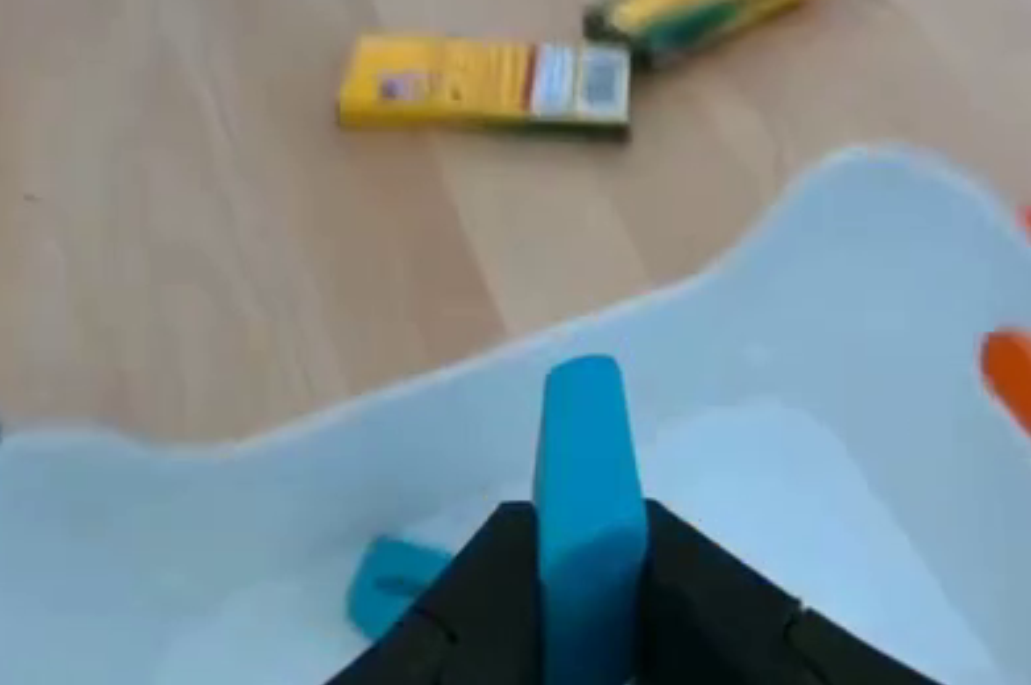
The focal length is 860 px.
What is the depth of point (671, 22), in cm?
28.9
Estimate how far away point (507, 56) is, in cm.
29.1
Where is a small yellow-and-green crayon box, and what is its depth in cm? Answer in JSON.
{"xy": [425, 80], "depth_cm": 28.6}
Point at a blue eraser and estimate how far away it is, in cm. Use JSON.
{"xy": [589, 504], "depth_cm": 9.0}
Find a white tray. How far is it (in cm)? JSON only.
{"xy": [127, 567], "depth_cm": 16.3}
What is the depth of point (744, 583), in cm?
8.0
